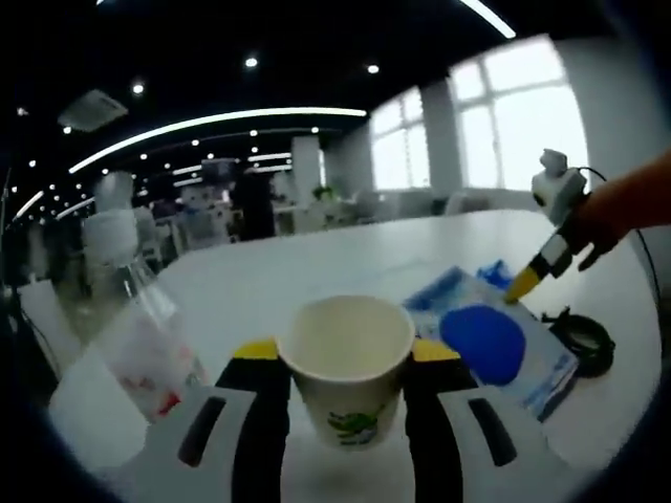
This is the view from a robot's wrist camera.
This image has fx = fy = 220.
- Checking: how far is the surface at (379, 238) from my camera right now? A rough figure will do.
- Roughly 787 millimetres
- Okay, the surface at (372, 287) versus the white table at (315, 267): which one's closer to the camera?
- The surface at (372, 287)
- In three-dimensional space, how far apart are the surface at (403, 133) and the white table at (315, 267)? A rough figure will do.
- Roughly 3782 millimetres
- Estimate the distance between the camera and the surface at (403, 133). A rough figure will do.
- Roughly 3497 millimetres
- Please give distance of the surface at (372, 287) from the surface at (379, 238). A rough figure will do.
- Roughly 419 millimetres
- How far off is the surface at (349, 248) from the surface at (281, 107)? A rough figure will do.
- Roughly 4157 millimetres
